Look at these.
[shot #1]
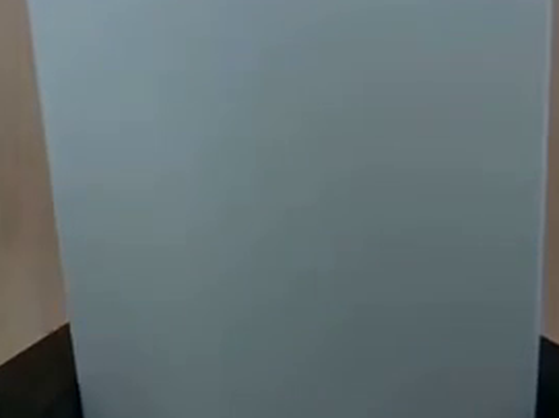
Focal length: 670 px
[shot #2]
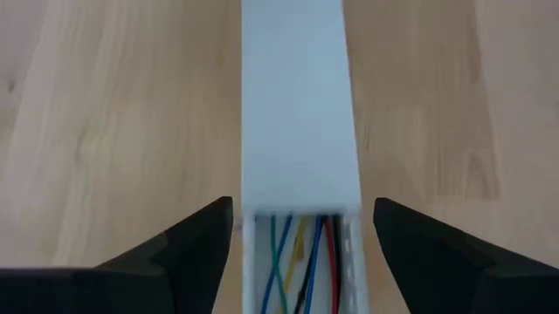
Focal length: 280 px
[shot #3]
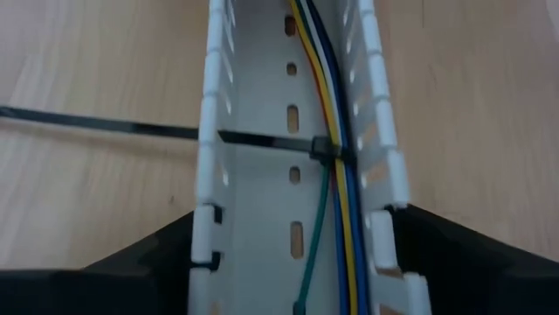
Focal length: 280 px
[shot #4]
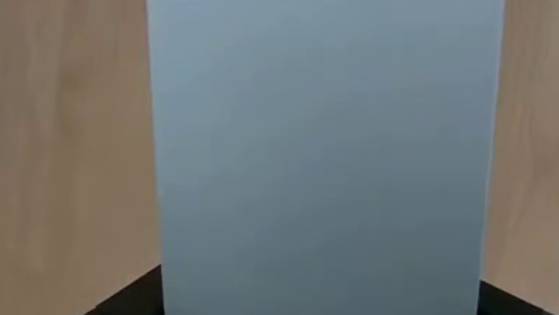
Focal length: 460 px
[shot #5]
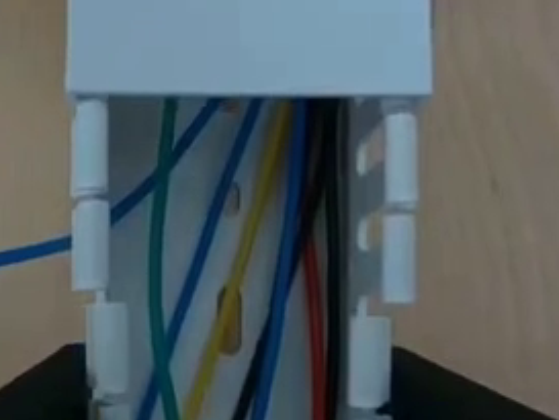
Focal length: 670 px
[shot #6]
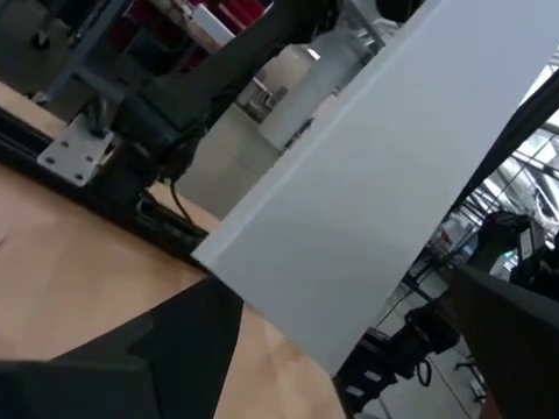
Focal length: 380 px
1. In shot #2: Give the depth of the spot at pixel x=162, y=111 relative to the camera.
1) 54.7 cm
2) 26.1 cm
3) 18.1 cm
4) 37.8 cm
3
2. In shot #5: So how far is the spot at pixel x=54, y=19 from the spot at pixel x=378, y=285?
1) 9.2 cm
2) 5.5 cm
1
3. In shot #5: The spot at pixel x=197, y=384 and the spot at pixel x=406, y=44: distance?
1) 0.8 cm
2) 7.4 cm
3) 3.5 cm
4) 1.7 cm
2
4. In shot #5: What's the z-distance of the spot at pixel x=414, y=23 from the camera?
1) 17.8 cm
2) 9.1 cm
2
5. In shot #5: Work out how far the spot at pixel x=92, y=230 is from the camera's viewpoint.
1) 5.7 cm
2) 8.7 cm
2
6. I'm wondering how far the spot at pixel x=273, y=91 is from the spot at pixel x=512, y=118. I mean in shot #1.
2.3 cm
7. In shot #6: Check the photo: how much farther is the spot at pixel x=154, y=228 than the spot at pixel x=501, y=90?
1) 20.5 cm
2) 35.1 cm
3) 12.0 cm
2
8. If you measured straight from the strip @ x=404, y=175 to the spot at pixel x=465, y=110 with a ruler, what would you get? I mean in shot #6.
3.1 cm
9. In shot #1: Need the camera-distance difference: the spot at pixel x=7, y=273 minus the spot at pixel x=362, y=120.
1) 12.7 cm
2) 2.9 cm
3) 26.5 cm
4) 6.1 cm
4
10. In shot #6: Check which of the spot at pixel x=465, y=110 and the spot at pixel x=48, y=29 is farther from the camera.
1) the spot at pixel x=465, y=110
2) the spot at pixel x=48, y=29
2
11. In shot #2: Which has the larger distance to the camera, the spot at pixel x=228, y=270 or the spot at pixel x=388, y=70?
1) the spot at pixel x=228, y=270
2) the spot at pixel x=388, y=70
2
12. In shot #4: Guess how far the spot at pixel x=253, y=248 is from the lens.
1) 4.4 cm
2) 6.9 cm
2
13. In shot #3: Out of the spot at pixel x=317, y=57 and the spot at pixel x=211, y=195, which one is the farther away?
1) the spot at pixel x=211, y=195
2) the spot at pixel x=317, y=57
2
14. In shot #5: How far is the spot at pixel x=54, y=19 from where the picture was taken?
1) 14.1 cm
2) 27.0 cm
1
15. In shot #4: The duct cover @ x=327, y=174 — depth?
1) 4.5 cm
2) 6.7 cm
2
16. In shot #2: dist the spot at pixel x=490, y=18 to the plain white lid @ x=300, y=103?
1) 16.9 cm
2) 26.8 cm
1
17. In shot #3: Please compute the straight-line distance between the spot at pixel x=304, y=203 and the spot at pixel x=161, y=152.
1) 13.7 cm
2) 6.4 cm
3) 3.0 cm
2
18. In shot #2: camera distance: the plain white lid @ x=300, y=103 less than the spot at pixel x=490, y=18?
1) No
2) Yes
2
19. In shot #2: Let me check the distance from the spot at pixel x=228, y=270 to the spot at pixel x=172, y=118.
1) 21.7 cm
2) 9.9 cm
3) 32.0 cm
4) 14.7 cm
2
